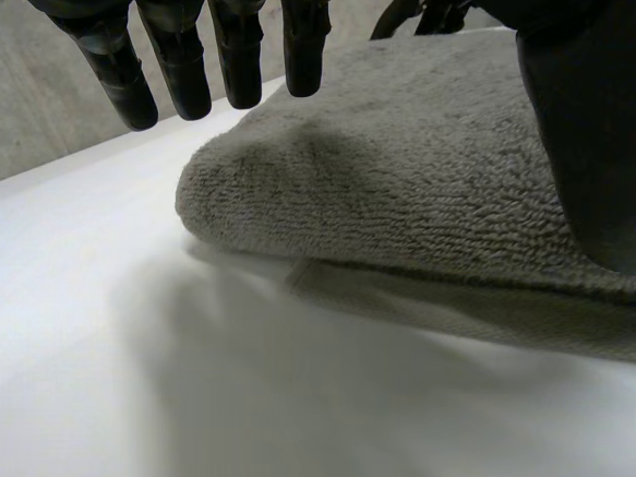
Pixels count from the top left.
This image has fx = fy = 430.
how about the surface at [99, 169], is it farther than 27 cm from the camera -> yes
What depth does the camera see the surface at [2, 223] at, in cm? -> Somewhere near 37.6 cm.
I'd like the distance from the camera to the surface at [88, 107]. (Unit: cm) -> The camera is 63.4 cm from the surface at [88, 107].
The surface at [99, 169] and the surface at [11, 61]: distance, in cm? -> I get 24.8 cm.
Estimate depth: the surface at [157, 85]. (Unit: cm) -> Somewhere near 68.1 cm.
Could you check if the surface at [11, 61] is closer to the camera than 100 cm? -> yes
